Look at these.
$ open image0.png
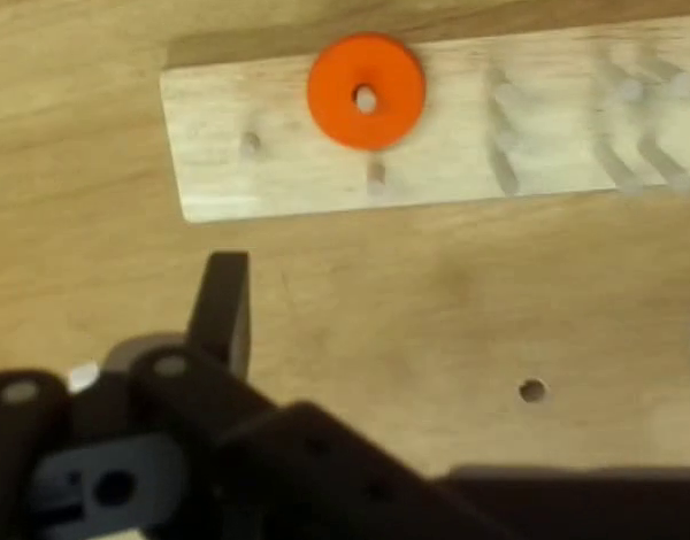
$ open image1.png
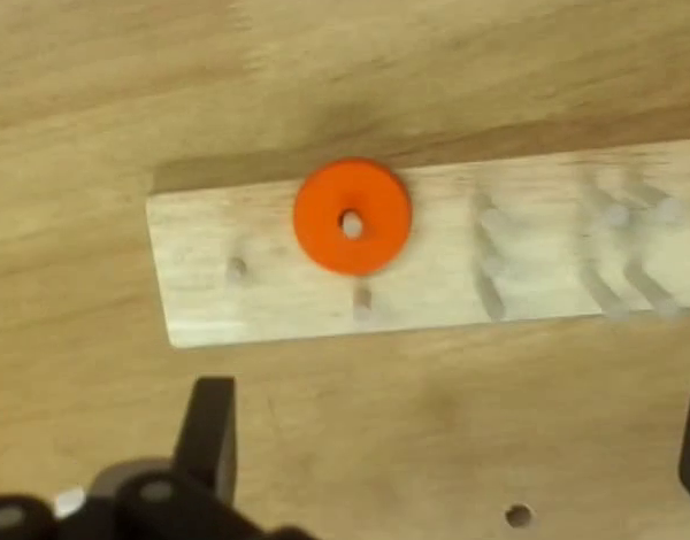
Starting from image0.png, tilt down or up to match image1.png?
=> up
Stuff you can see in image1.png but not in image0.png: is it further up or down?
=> up
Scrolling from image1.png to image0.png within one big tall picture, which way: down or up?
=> down
